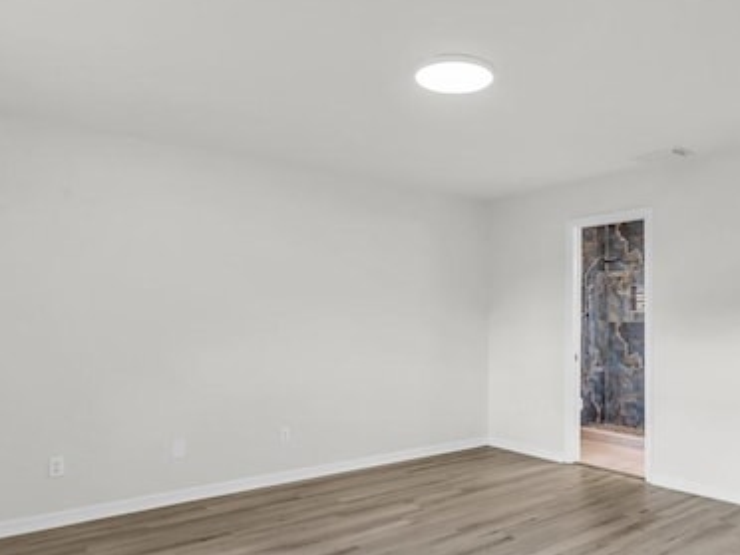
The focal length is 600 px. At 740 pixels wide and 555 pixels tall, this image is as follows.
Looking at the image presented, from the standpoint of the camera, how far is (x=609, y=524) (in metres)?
3.52

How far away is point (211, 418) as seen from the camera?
4554 millimetres

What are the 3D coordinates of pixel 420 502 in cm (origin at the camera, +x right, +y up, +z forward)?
(37, -160, 417)

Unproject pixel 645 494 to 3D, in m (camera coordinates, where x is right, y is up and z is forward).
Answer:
(2.05, -1.62, 4.12)

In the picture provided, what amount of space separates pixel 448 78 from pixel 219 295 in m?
2.50

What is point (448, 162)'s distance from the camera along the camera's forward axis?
15.5 feet

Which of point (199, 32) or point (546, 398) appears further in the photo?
point (546, 398)

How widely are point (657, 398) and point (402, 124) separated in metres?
2.85

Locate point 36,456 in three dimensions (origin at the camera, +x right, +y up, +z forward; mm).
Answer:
(-1992, -1108, 3957)

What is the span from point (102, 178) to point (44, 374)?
131 cm

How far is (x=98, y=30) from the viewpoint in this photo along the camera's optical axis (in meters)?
2.81

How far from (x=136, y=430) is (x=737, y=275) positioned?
14.1ft

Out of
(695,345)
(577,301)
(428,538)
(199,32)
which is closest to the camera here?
(199,32)

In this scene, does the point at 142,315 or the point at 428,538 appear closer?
the point at 428,538

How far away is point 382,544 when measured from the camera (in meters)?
3.42

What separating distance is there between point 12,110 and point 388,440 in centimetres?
362

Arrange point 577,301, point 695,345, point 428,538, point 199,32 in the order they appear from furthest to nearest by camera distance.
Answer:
point 577,301 > point 695,345 > point 428,538 > point 199,32

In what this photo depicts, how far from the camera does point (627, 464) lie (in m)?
5.05

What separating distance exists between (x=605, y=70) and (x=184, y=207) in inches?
119

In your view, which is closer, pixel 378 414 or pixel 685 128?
pixel 685 128

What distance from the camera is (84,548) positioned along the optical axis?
3.59 meters

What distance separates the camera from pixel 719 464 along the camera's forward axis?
155 inches

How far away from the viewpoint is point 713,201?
4.11 metres
